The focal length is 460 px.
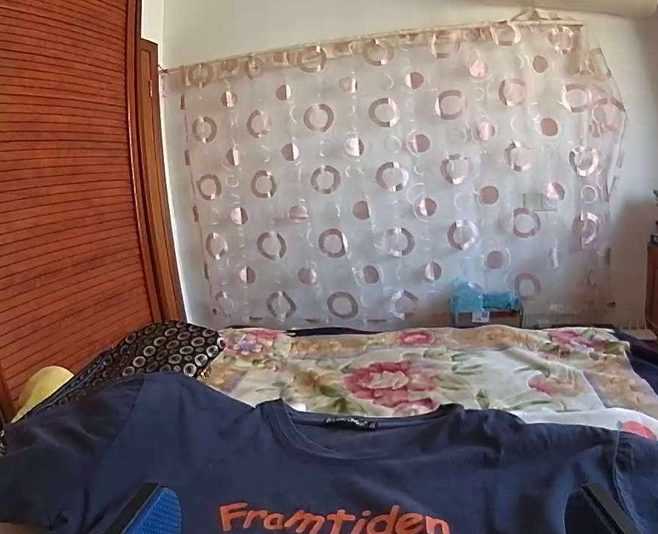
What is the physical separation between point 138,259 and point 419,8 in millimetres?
1689

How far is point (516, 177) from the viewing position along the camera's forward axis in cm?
193.8

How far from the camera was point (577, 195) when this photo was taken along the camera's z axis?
6.085 ft

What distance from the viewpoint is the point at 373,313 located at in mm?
2201

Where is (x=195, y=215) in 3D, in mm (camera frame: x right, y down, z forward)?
(-706, -290, 2355)

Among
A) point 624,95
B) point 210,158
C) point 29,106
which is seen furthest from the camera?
point 210,158

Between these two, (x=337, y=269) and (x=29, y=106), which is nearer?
(x=29, y=106)

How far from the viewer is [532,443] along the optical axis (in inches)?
13.82

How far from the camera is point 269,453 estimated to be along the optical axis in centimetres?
41.6

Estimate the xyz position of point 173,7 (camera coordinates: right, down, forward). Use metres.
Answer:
(-0.916, -1.548, 2.240)

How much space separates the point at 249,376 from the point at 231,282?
116.7 cm

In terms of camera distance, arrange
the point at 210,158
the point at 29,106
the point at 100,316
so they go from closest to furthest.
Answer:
the point at 29,106, the point at 100,316, the point at 210,158

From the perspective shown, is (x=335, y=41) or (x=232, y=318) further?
(x=232, y=318)

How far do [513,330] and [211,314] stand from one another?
1608 mm

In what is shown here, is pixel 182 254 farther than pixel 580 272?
Yes

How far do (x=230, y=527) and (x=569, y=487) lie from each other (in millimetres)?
270

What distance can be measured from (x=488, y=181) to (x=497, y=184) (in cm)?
4.4

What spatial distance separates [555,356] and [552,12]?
5.510ft

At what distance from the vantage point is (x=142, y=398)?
428mm

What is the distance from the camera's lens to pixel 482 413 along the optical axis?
1.337ft

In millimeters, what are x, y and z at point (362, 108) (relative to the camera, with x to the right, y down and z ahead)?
(140, -758, 2068)

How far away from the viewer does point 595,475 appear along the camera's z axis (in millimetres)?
290

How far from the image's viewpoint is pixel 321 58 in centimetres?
207.7
